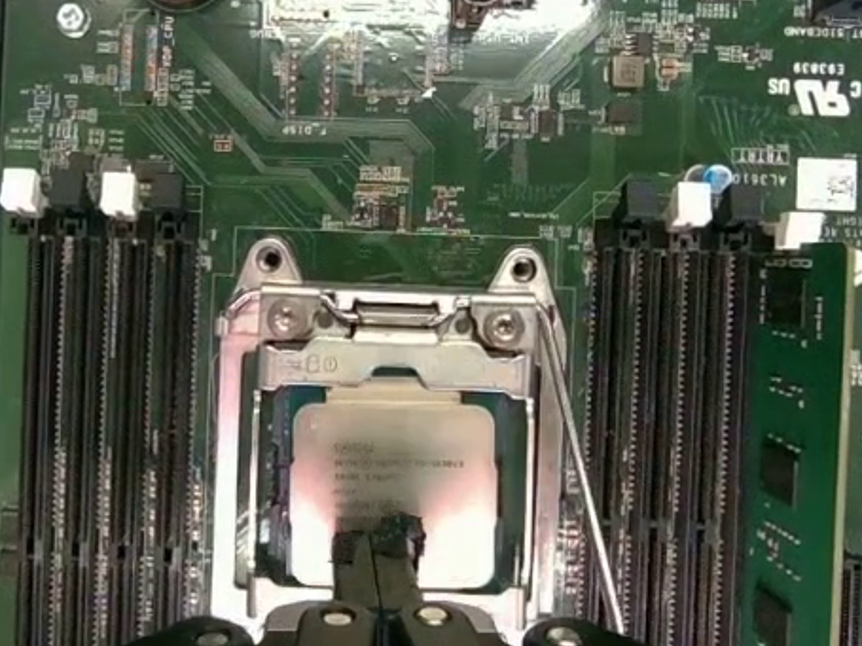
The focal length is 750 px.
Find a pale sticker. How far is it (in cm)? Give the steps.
Position in the image: (826, 180)
Edge pixels: (796, 184), (857, 184)
Size in the image = 857 - 796 = 61 px
Real size ≈ 1.3 cm
Distance from the camera = focal length · real size / size in the image = 750 · 1.3 / 61 = 16.0 cm
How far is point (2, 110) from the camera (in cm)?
17.0
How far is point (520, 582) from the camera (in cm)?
16.3
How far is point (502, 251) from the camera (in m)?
0.167
